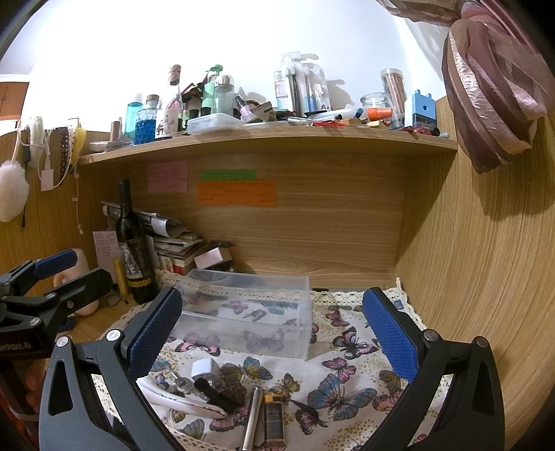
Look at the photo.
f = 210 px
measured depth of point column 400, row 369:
6.1 centimetres
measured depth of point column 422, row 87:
32.9 centimetres
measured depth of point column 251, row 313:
42.3 centimetres
